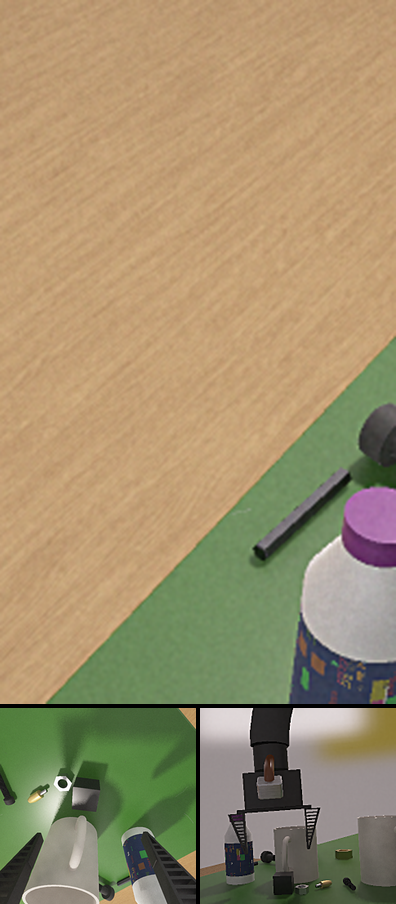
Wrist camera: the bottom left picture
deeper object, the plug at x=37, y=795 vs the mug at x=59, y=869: The plug.
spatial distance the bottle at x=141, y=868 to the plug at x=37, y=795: 0.160 m.
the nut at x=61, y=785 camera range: 0.160 m.
